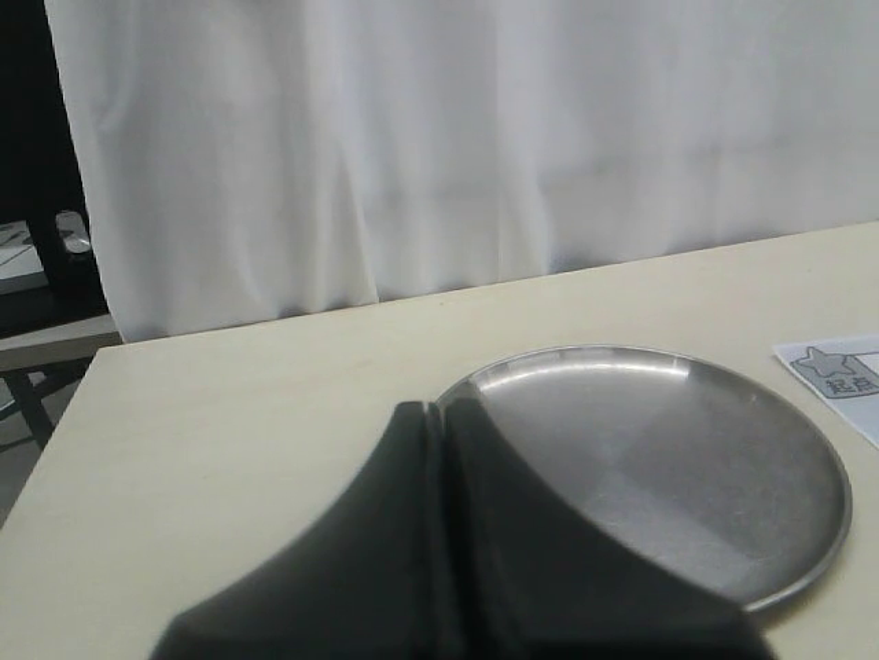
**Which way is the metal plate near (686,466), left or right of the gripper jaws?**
Right.

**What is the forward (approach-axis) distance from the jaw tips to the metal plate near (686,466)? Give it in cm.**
25.2 centimeters.

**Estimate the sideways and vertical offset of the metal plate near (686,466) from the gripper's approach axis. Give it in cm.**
Right by 15.0 centimeters and down by 16.9 centimeters.

